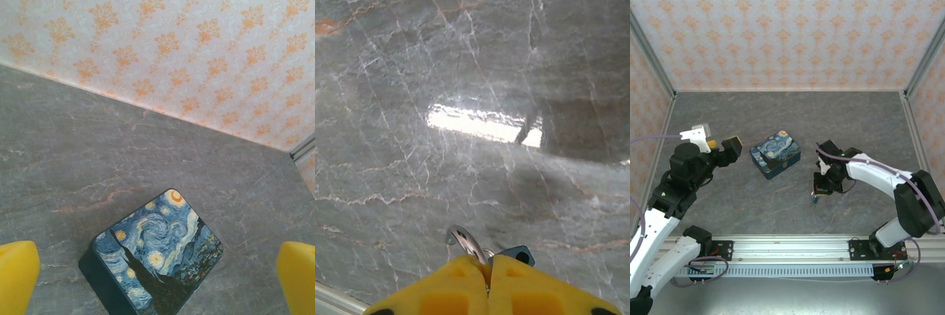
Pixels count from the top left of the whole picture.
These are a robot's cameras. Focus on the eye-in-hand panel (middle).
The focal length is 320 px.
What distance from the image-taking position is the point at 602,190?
0.12 metres

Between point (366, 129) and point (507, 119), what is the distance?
0.07 meters

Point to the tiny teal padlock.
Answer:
(517, 253)

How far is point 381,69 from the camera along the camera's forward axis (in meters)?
0.13

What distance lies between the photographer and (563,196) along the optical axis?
0.407ft

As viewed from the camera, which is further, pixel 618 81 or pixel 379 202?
pixel 379 202

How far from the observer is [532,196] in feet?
0.43

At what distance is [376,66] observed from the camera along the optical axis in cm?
13.2

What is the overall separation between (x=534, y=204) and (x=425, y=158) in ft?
0.17

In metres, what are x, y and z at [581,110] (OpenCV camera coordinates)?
(0.036, -0.016, 0.105)

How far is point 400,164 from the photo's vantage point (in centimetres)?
15.3

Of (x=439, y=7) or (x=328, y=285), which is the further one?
(x=328, y=285)

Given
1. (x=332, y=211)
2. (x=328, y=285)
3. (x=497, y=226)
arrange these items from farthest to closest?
1. (x=328, y=285)
2. (x=332, y=211)
3. (x=497, y=226)

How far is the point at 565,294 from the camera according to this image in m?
0.07

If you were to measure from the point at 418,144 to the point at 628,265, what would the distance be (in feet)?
0.33

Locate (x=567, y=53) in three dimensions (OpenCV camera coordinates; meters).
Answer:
(0.030, -0.033, 0.098)

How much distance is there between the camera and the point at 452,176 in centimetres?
14.3

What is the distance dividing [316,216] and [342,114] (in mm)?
87
